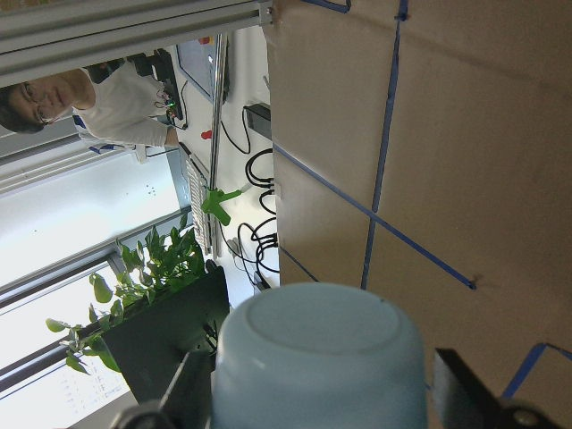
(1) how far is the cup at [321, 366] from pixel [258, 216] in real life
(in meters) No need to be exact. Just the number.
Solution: 0.96
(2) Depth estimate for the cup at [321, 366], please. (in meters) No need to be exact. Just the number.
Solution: 0.10
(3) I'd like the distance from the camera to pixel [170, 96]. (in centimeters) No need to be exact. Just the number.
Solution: 122
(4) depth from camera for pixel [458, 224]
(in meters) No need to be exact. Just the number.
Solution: 0.45
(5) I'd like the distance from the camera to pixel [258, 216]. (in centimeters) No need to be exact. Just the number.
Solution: 106
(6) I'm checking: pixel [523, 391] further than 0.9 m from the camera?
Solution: No.
